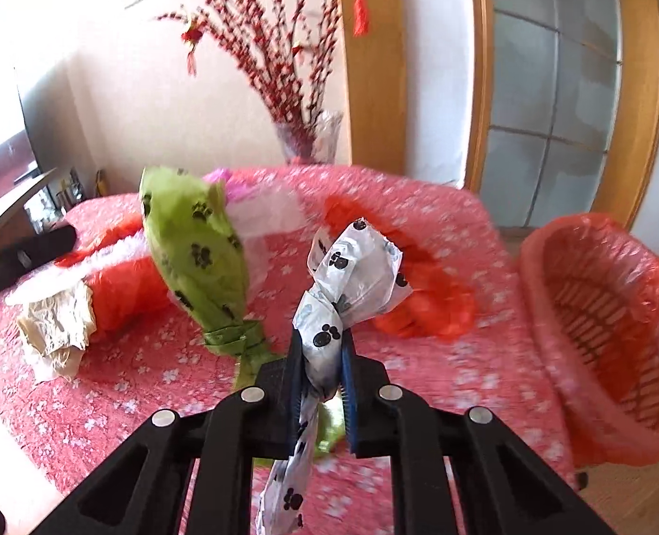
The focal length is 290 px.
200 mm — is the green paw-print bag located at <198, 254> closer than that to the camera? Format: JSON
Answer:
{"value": true}
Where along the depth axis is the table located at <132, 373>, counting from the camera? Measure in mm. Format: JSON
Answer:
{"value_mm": 167}
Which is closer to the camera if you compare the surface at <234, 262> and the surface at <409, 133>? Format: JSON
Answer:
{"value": "surface at <234, 262>"}
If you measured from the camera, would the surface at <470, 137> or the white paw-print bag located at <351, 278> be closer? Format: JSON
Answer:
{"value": "white paw-print bag located at <351, 278>"}
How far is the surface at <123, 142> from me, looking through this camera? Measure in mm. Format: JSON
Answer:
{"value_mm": 823}
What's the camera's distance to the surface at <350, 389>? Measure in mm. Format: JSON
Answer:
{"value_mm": 83}
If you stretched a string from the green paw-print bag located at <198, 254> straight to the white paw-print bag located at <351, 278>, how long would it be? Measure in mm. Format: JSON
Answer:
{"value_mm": 96}
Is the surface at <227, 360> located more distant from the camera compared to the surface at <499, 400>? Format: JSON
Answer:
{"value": true}
